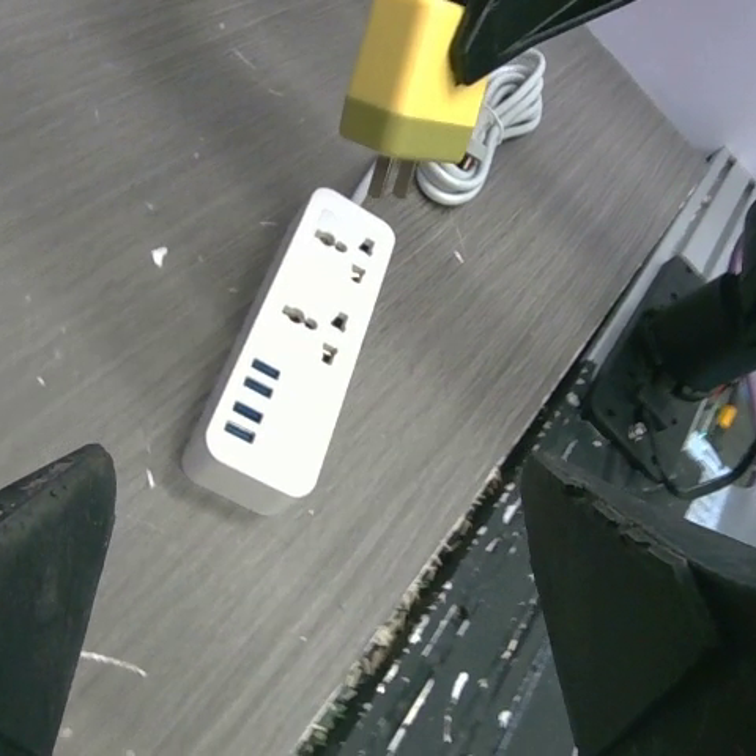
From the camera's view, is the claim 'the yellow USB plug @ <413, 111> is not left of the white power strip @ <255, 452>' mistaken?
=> No.
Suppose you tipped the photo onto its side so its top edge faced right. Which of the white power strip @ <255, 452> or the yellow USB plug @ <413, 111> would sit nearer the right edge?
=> The yellow USB plug.
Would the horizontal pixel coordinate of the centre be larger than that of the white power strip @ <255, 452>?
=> Yes.
